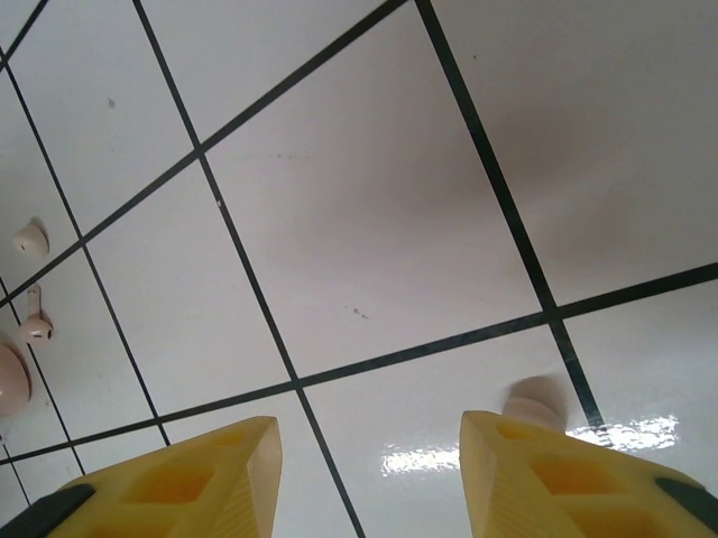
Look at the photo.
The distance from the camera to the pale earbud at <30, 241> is 24.5cm.
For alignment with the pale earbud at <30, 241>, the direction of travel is left.
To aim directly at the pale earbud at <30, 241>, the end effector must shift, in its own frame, down.
